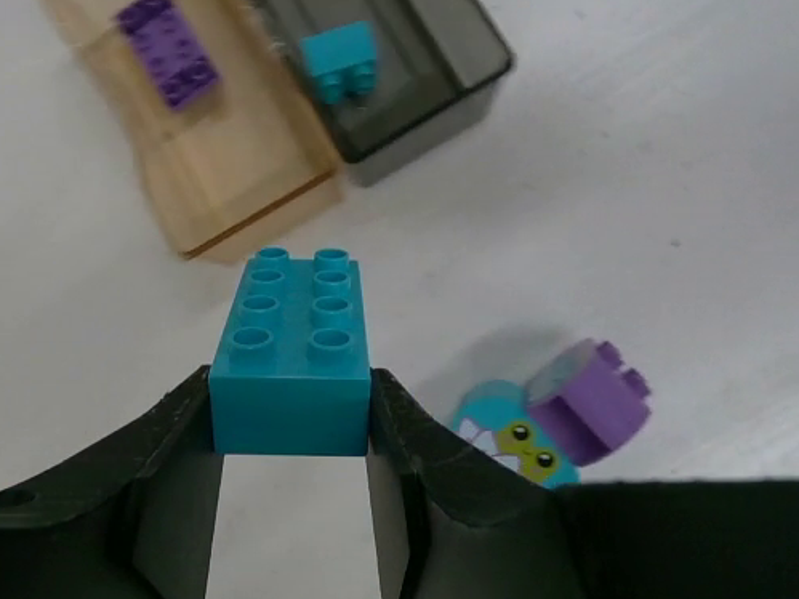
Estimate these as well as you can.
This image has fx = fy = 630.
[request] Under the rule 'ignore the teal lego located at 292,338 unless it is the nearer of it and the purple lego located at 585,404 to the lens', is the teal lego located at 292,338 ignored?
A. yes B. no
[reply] B
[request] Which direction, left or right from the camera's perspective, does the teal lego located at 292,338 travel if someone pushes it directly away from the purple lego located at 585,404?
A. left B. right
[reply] A
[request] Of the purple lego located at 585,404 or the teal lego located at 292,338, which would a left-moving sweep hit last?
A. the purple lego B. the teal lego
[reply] B
